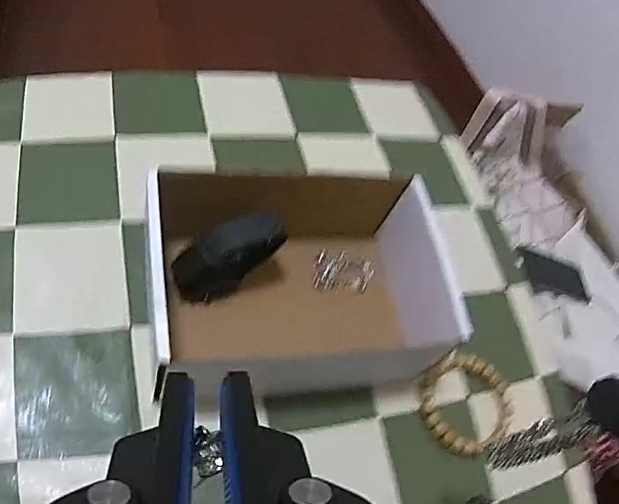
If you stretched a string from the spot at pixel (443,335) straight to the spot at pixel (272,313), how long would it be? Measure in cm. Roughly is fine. around 12 centimeters
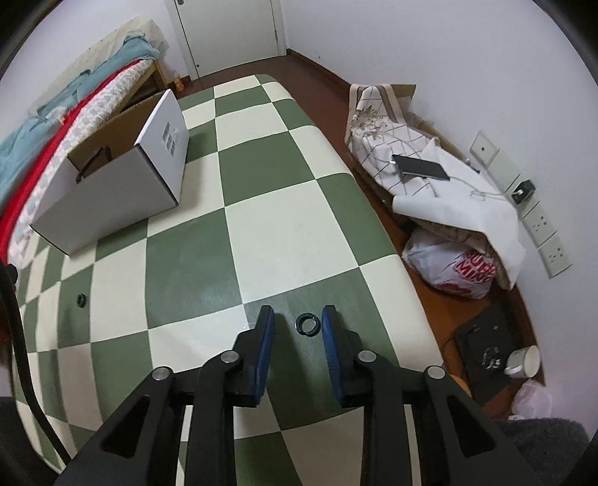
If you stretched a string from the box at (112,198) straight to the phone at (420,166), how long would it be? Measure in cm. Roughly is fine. around 62 centimeters
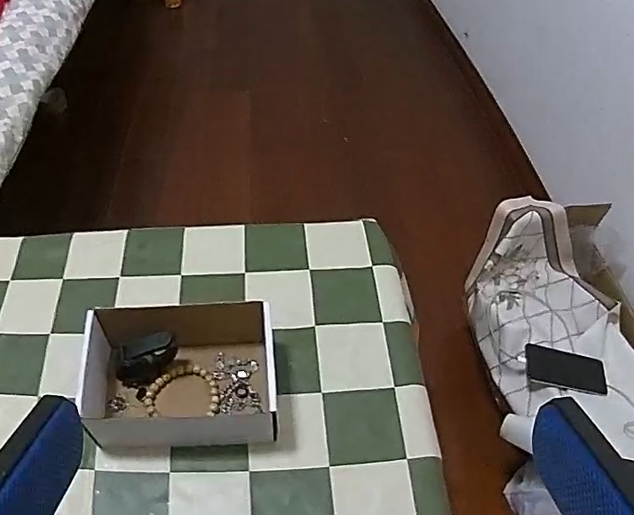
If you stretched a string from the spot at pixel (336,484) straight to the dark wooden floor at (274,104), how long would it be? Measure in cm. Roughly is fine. around 136 centimeters
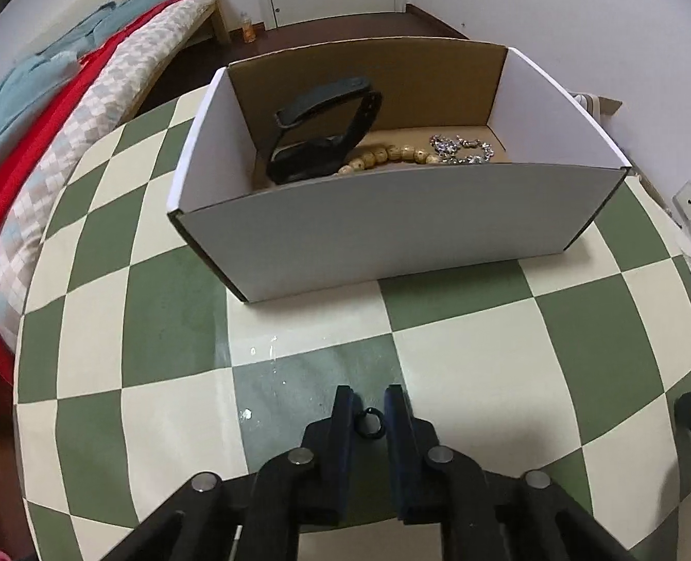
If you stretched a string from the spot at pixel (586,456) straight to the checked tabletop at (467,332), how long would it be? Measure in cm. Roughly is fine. around 9 centimeters
